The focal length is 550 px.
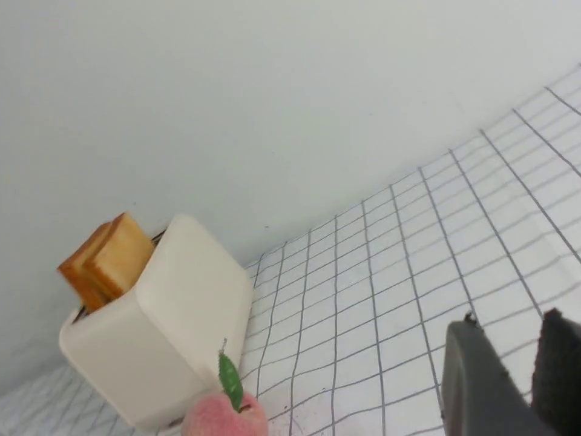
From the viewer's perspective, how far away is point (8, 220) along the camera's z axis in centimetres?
89.7

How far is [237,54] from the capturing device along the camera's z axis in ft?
2.49

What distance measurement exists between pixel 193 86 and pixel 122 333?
0.39m

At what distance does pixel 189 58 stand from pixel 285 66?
0.435ft

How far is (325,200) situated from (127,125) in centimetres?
31.5

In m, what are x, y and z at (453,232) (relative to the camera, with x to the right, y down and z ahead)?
(0.175, 0.015, 0.588)

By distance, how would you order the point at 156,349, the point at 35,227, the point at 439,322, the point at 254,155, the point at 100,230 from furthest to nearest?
the point at 35,227
the point at 254,155
the point at 100,230
the point at 156,349
the point at 439,322

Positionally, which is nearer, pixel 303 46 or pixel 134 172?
pixel 303 46

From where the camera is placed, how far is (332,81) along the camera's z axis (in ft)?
2.51

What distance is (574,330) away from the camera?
101mm

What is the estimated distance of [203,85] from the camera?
30.72 inches

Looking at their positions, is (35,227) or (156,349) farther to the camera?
(35,227)

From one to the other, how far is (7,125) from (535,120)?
0.73m

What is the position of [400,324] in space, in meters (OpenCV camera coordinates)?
(0.105, 0.101, 0.521)

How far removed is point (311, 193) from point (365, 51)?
221 mm

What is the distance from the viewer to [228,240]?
89.0 centimetres

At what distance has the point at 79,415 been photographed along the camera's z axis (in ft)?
2.54

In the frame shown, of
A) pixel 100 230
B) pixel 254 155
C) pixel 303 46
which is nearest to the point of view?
pixel 100 230

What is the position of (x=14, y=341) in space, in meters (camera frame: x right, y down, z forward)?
(-0.503, 0.226, 1.005)

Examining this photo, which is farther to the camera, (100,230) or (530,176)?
(100,230)

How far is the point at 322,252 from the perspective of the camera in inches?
30.06

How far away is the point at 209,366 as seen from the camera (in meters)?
0.56

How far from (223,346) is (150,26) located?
1.447 ft
